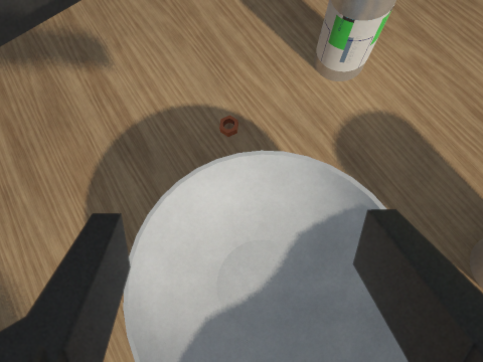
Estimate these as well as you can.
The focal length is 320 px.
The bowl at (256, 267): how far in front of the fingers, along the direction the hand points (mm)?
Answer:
117 mm
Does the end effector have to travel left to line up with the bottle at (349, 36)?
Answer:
no
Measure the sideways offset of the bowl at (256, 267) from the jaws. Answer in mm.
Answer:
right: 28 mm
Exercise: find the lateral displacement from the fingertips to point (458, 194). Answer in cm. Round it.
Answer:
right: 19 cm
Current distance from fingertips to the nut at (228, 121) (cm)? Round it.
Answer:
22 cm
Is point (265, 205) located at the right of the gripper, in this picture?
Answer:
yes
